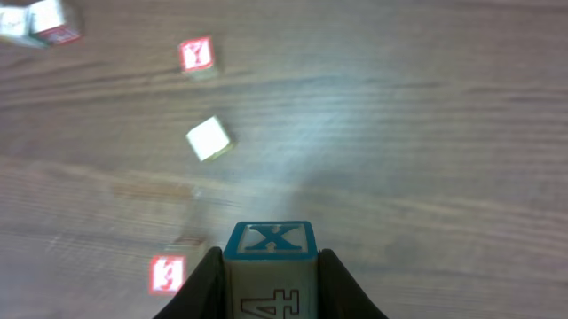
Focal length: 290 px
Input: The red-edged cube at (196, 49) width?
1) 1.3in
2) 0.7in
3) 0.4in
4) 0.2in
Output: 1)
